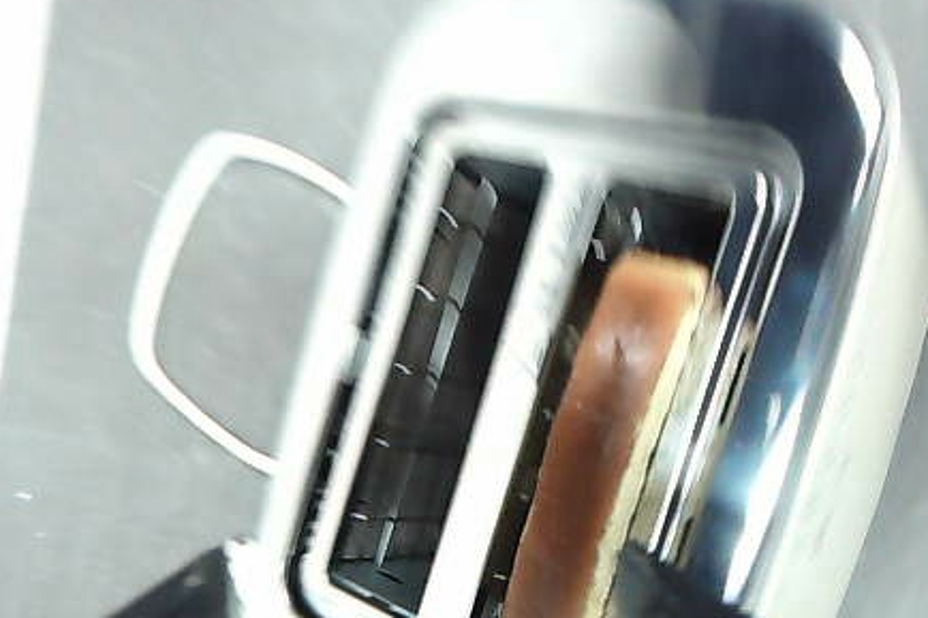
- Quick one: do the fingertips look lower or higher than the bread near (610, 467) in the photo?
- lower
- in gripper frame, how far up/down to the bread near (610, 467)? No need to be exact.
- 0.03 m down
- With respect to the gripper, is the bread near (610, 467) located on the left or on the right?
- right
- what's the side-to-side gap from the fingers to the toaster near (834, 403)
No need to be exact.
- 0.11 m to the right
